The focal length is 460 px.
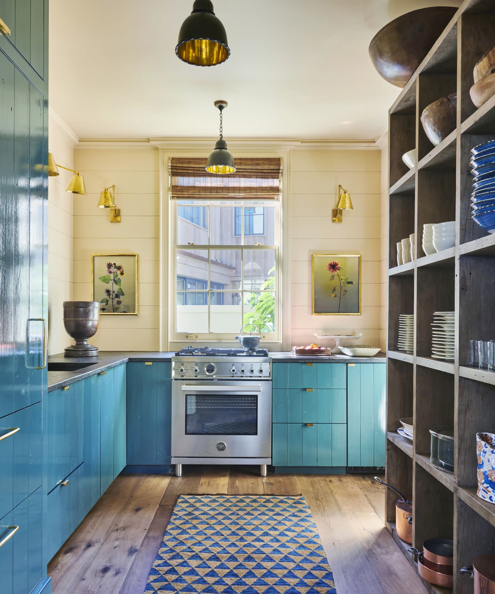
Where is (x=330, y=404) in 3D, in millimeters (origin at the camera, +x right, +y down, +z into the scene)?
(655, 844, 3604)

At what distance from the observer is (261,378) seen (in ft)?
11.8

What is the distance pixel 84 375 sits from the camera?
260 cm

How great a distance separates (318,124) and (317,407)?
2.37 meters

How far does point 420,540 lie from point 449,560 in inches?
8.3

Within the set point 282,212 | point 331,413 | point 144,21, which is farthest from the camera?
point 282,212

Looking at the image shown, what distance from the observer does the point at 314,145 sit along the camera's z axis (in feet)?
14.0

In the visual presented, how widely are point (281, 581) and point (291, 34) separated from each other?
2.89 meters

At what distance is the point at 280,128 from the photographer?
402 cm

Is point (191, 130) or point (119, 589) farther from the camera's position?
point (191, 130)

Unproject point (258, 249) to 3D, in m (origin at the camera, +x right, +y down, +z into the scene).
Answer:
(0.11, -0.45, 4.32)

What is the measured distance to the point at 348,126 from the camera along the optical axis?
396 cm

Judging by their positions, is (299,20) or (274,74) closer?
(299,20)

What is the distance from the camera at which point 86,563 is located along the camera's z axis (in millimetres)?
2299

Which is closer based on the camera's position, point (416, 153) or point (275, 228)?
point (416, 153)

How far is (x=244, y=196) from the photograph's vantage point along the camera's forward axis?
425 centimetres

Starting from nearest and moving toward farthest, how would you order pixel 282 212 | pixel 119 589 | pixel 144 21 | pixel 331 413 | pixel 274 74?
pixel 119 589 < pixel 144 21 < pixel 274 74 < pixel 331 413 < pixel 282 212

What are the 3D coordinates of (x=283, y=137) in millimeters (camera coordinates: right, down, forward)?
(329, -1468, 4211)

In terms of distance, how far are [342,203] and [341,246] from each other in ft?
1.34

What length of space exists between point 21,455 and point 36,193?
99 centimetres

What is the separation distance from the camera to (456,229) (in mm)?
1765

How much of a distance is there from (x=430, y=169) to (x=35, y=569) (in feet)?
7.98

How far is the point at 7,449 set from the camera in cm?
154
